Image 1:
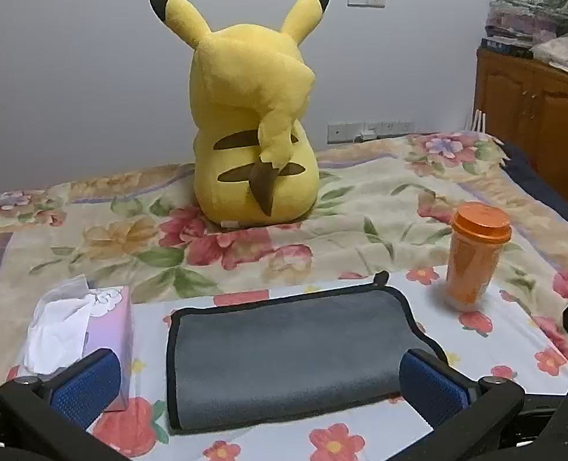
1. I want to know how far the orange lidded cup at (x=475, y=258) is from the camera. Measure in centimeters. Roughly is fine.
51 cm
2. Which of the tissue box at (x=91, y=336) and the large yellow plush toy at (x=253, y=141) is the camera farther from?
the large yellow plush toy
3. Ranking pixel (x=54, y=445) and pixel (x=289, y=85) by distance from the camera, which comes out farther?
pixel (x=289, y=85)
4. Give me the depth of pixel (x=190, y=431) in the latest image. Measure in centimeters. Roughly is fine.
39 cm
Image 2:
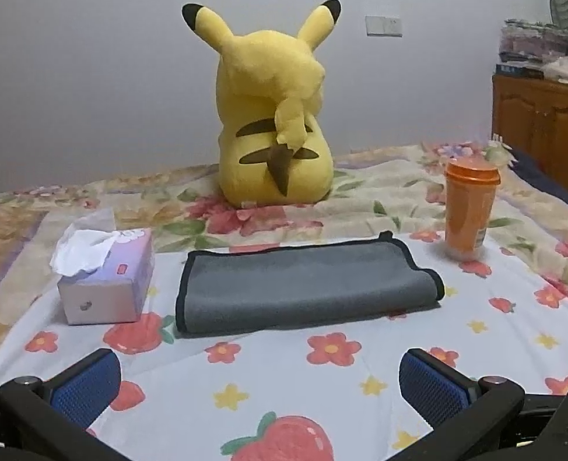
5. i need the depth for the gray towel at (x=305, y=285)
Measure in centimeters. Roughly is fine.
50 cm
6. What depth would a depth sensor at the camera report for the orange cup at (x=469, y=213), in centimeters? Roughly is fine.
56 cm
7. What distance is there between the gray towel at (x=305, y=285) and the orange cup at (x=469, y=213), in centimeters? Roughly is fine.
25 cm
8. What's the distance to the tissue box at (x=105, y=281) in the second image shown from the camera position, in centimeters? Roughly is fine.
44 cm
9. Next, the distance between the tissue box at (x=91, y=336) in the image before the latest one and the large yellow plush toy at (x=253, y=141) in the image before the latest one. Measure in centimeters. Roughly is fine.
44 cm
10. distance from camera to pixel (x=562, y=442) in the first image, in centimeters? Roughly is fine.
6 cm
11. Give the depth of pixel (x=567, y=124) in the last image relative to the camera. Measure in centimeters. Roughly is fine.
143 cm
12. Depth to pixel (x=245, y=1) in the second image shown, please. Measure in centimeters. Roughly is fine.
161 cm
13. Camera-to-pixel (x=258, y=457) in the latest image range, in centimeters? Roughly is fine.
29 cm
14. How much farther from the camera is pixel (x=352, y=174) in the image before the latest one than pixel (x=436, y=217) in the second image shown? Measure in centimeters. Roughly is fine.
18 cm
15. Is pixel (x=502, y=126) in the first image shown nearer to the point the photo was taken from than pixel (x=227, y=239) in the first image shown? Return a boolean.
false
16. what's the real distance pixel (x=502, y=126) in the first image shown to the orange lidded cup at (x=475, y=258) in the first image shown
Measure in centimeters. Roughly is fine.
154 cm
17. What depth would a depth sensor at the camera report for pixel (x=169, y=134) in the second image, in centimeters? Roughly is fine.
176 cm
